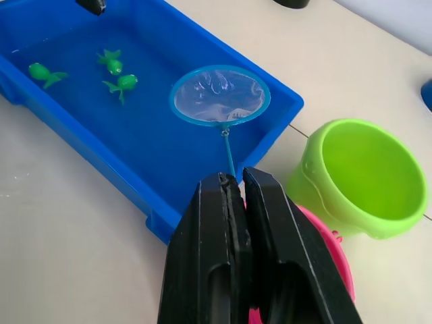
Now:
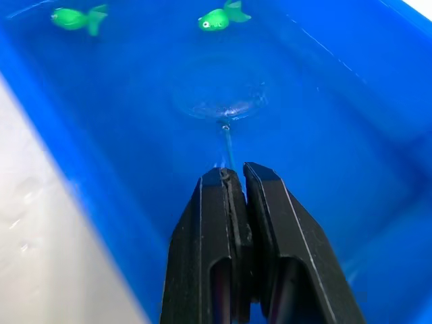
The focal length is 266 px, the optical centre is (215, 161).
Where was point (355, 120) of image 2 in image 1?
[259, 122]
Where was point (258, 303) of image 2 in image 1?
on the gripper
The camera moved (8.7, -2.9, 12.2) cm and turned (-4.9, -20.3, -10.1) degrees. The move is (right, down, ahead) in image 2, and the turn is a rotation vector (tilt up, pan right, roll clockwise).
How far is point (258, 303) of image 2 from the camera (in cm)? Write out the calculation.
In image 1: it moves with the camera, so can't triangulate
Estimated depth ≈ 6.8 cm
